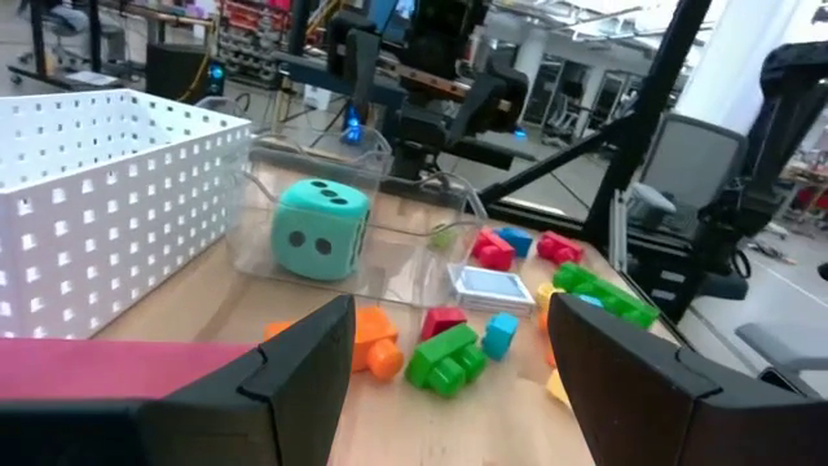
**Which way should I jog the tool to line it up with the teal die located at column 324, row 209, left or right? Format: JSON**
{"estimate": "left"}

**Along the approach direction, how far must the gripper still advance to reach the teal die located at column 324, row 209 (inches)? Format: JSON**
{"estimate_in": 11.3}

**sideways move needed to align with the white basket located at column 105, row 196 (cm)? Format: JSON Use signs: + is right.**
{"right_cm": -21.5}

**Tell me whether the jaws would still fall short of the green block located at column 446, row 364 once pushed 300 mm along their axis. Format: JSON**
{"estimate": false}

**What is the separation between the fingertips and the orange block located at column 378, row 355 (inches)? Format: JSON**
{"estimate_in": 8.7}

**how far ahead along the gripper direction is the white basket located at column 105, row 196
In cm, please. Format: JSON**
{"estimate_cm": 16.6}

